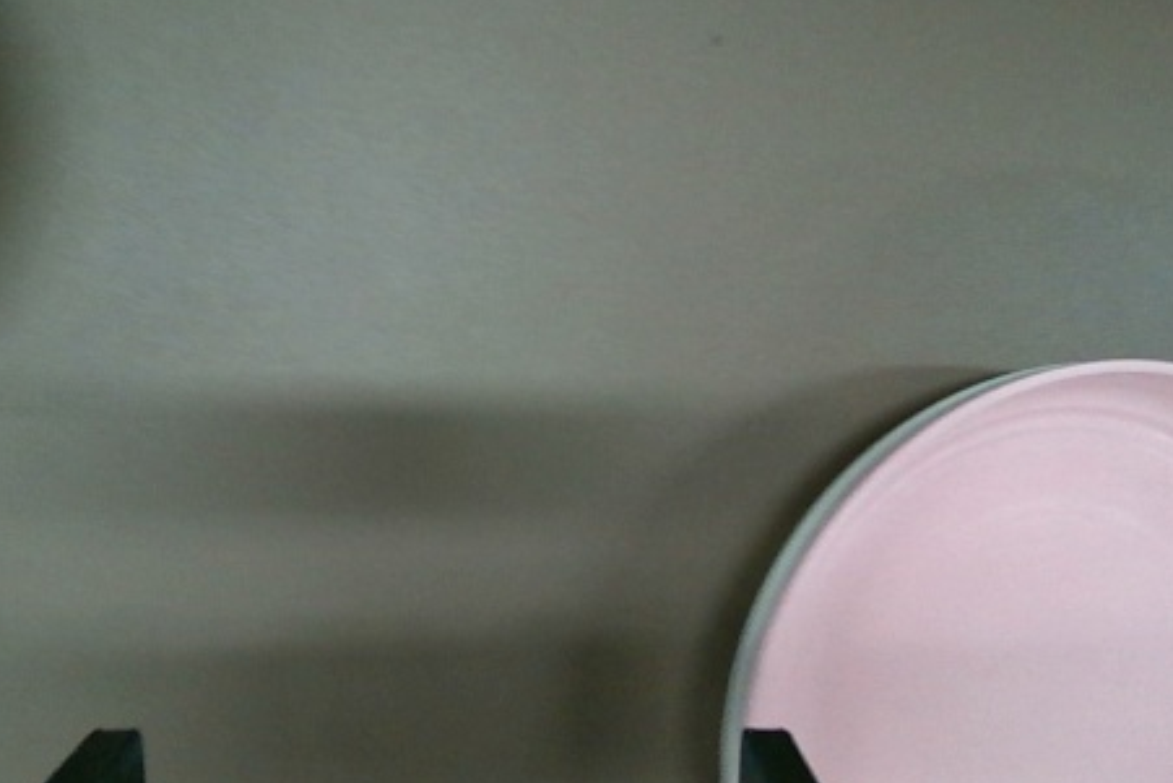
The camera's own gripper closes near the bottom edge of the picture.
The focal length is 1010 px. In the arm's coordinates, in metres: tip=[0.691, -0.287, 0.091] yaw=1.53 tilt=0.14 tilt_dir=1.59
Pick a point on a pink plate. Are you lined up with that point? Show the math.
Pink plate: at (1039, 638)
Where the gripper would land: (416, 581)
Gap right in the picture ≈ 0.171 m
Gap up in the picture ≈ -0.025 m
Picture right, in the arm's axes = (cos(yaw), sin(yaw)) = (cos(1.53), sin(1.53)) = (0.041, 0.999)
Picture up, in the arm's axes = (-sin(yaw), cos(yaw)) = (-0.999, 0.041)
Move = gap right × picture right + gap up × picture up = 0.171 × (0.041, 0.999) + (-0.025) × (-0.999, 0.041) = (0.032, 0.170) m
Target = tip + move = (0.691, -0.287) + (0.032, 0.170) = (0.723, -0.117) m
Length of the move = √(0.032² + 0.170²) = 0.173 m
Lined up (within 0.02 m)? 0.173 ≥ 0.02, so no
